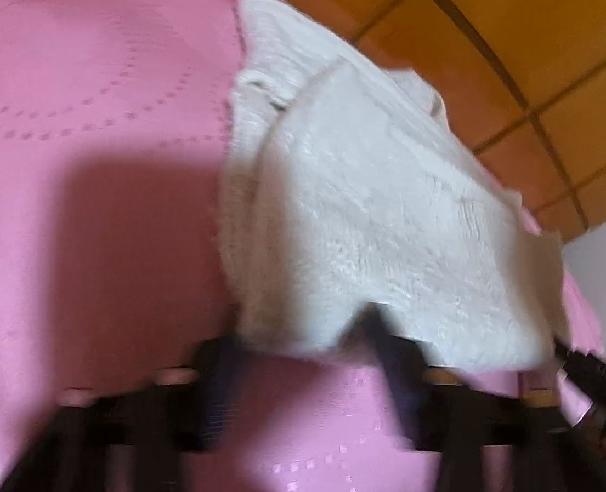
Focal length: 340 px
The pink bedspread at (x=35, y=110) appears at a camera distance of 10cm.
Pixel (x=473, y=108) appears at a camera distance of 59cm.
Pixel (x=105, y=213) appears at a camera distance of 11cm.
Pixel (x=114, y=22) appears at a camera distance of 14cm.
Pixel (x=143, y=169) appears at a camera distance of 12cm.
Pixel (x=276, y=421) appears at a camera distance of 11cm.
